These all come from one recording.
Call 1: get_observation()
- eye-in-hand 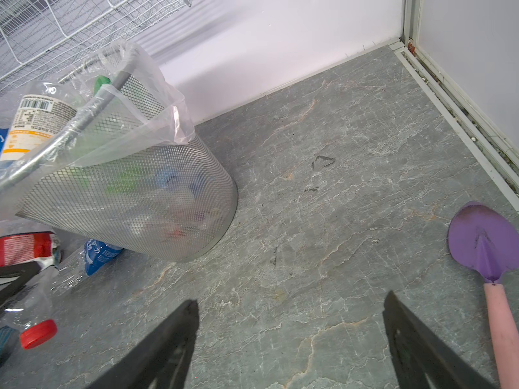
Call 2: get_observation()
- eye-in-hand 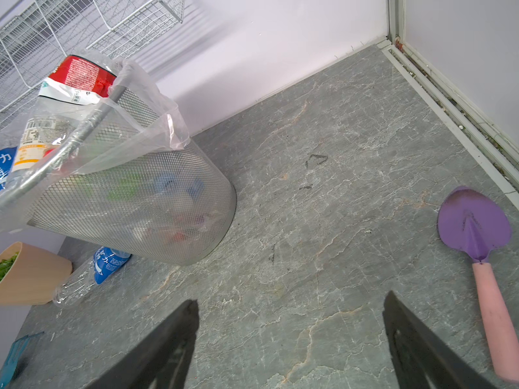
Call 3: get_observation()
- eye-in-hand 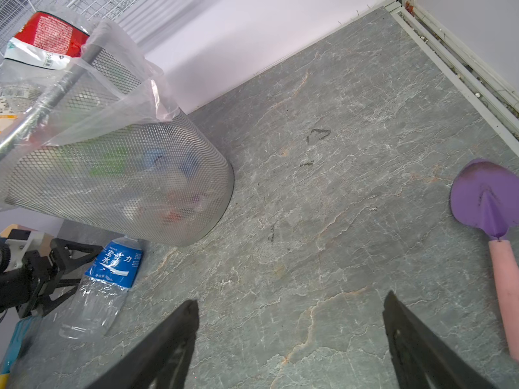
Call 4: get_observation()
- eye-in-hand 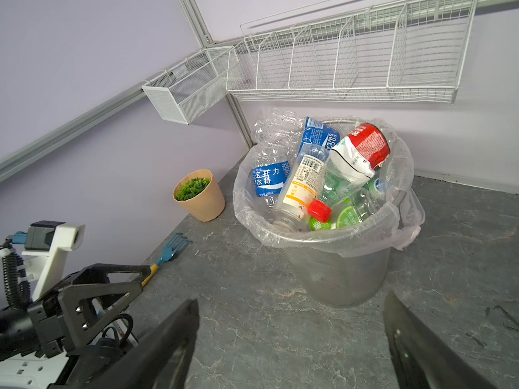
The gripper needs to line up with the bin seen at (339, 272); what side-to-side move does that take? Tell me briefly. Should be 8.0 cm to the right.
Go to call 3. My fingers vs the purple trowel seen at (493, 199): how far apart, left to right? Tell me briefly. Probably 23.0 cm to the right.
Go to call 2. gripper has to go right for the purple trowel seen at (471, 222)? Yes.
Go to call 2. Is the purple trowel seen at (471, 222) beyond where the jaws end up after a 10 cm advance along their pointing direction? Yes.
